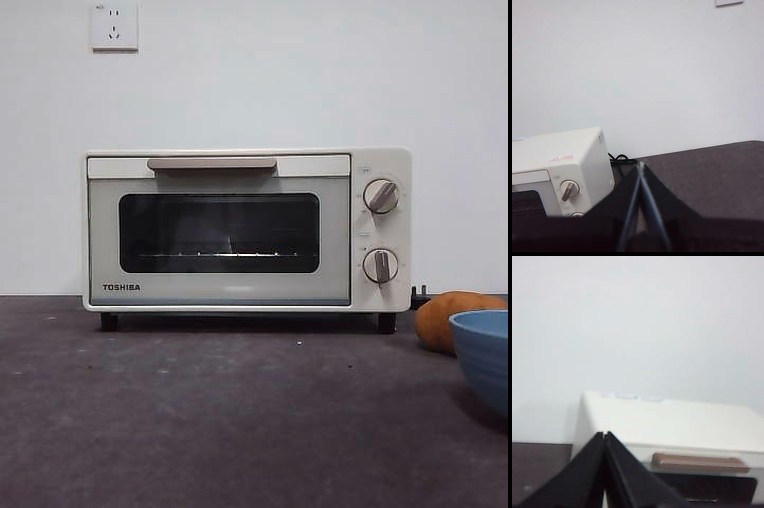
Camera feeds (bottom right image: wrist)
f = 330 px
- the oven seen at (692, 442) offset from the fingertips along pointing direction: 31.7 centimetres
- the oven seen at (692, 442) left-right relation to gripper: right
